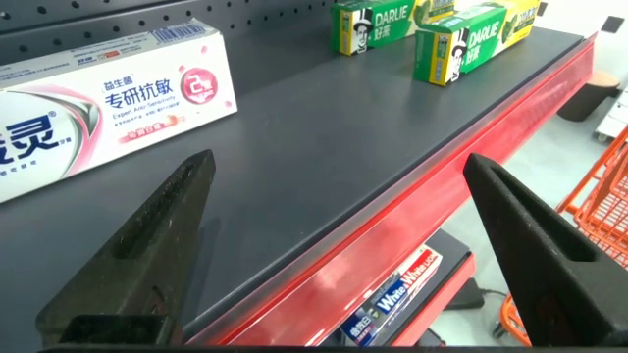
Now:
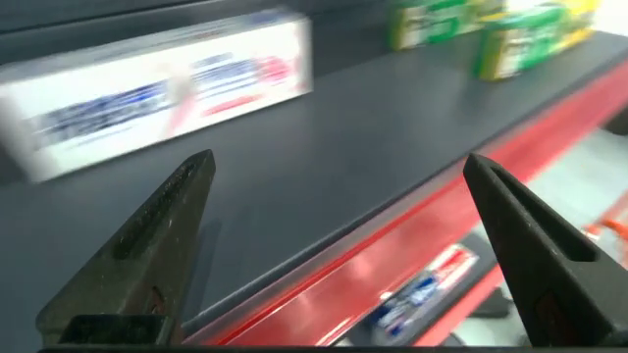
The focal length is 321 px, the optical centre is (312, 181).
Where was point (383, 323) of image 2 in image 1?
[355, 332]
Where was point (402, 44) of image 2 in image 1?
[351, 48]
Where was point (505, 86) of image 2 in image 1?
[454, 89]
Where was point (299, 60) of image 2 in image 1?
[227, 75]
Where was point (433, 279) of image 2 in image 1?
[403, 283]
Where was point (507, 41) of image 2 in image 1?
[454, 43]
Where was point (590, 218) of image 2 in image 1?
[551, 202]
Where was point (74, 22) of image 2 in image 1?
out of view
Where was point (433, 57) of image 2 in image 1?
[380, 61]
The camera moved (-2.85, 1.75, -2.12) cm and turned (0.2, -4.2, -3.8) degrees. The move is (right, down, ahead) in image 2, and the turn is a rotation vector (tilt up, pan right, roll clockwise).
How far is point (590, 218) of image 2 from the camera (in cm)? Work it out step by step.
Same point in image 1: (551, 202)
Lens distortion: small
Corrected for the turn = (551, 202) rotated by (-0.2, 4.2, 3.8) degrees = (588, 222)
Shift in y = 222 - 218 = 4 px, too small to triangulate
Depth by eye: about 135.6 cm
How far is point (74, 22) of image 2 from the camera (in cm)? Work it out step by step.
Same point in image 1: out of view, so can't triangulate
Depth by eye: about 30.4 cm
